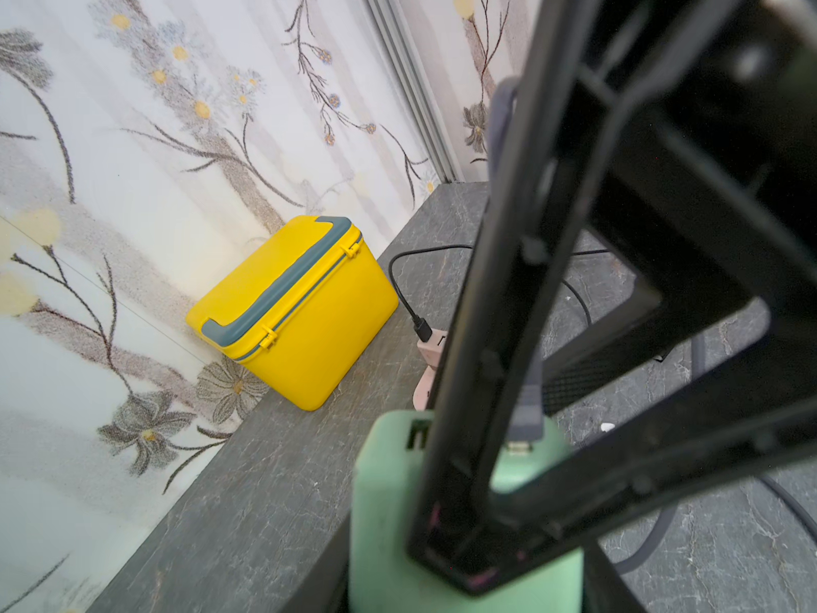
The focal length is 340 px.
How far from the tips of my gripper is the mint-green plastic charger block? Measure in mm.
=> 40 mm
